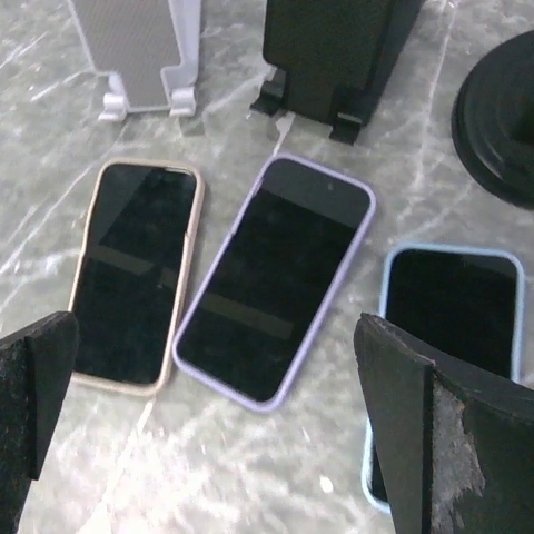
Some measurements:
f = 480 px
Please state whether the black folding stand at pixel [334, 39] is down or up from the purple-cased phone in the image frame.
up
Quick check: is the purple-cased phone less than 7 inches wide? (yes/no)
yes
